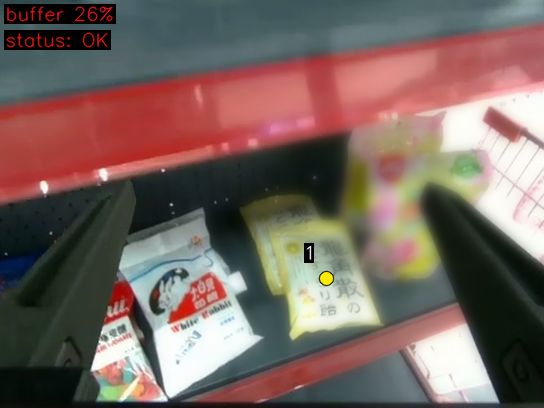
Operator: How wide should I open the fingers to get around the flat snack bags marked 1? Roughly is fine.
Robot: 12 cm
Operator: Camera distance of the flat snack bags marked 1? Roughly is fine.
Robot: 56 cm
